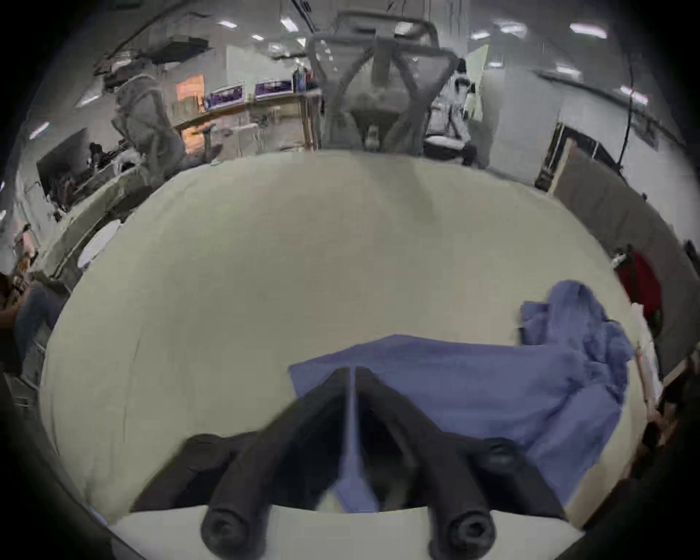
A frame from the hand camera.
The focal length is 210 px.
I'd like the distance from the camera to pixel 389,268. Tell me briefly.
Answer:
Depth: 29.1 cm.
Along the viewing direction, how far away is pixel 199,360? Tell me briefly.
Answer:
It's 18.5 cm away.
I want to know how far pixel 201,429 is from the camera. Tell me briefly.
Answer:
Roughly 13.5 cm.
Please tell me the depth of pixel 189,404 as seen from the camera. Tell me briefly.
Answer:
I'd say 14.9 cm.
